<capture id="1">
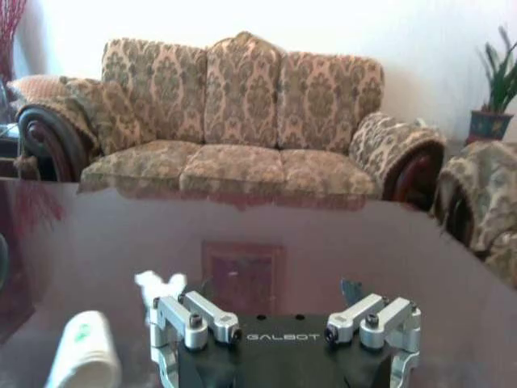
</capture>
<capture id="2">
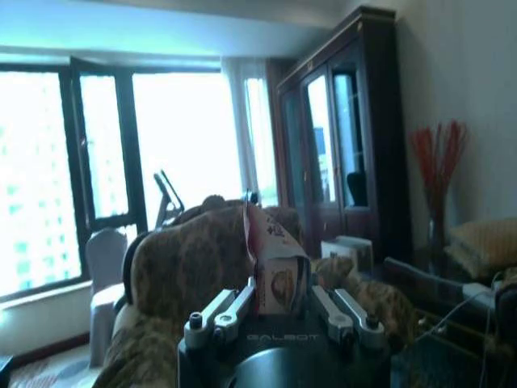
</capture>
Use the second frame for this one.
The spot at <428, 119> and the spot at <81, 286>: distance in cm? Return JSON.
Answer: {"value_cm": 369.4}
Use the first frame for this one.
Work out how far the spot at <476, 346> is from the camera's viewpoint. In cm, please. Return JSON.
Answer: {"value_cm": 50.6}
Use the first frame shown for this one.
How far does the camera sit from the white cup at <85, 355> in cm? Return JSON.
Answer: {"value_cm": 34.3}
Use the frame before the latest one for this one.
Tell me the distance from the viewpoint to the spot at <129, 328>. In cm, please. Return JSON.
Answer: {"value_cm": 48.0}
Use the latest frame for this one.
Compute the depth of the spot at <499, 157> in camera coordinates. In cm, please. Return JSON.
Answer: {"value_cm": 175.0}
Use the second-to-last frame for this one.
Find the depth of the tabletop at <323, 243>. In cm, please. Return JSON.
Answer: {"value_cm": 77.5}
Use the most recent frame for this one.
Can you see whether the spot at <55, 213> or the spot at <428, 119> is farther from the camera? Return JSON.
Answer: {"value": "spot at <55, 213>"}
